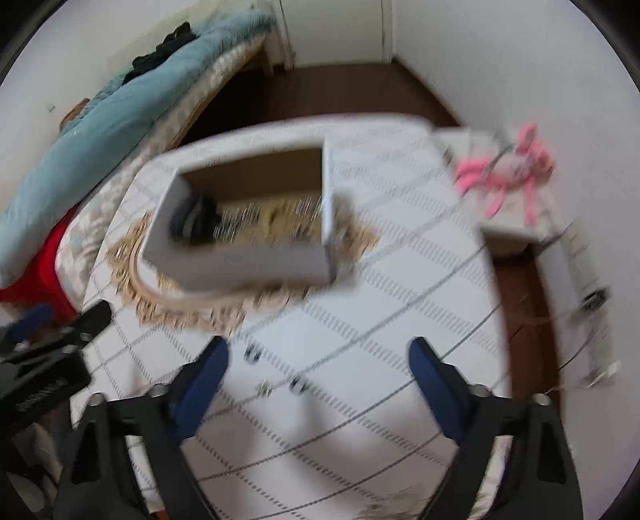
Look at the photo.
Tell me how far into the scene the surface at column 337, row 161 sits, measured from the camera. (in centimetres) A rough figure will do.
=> About 30cm.
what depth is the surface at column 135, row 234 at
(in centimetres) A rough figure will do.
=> About 30cm.
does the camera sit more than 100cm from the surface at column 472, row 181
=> No.
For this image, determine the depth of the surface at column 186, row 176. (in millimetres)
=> About 240mm.
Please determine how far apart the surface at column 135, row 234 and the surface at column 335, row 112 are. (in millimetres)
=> About 1194mm.
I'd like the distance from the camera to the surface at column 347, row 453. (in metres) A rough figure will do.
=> About 0.16m.
